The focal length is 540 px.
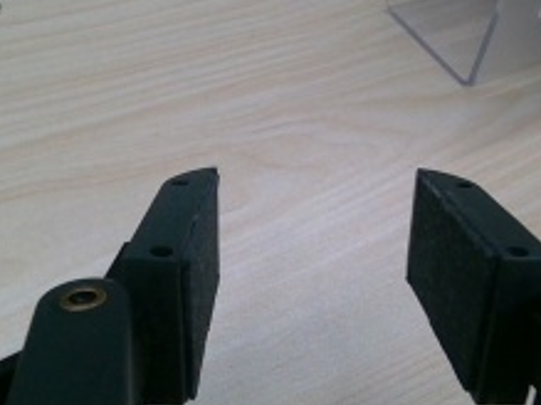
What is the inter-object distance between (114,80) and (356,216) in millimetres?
116

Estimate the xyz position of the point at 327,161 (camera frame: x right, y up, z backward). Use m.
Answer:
(0.021, 0.015, -0.197)

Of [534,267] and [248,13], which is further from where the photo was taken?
[248,13]

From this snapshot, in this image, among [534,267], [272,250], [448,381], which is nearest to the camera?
[534,267]

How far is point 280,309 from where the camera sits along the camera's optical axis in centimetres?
15.9

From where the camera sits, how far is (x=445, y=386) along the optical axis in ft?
0.477

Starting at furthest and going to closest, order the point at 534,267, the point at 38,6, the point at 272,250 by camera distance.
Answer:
the point at 38,6 → the point at 272,250 → the point at 534,267

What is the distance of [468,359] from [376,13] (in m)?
0.209

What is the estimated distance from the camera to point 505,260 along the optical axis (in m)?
0.076

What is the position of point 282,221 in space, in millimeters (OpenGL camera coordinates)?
(4, -6, -180)

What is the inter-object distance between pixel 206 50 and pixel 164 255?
173mm

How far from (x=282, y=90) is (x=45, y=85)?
9.7cm

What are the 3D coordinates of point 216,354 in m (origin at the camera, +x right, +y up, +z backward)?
(-0.015, -0.043, -0.150)

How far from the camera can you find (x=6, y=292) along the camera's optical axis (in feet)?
0.529

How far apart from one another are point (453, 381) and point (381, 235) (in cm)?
5.1

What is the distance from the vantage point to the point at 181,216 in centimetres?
9.1

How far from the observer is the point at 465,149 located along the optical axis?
0.665ft

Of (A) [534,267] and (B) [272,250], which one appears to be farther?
(B) [272,250]

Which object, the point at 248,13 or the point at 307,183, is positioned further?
the point at 248,13

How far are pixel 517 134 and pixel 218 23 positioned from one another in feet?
0.458

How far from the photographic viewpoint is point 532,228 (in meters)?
0.180

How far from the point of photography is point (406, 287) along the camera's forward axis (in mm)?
164

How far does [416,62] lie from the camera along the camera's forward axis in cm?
23.5
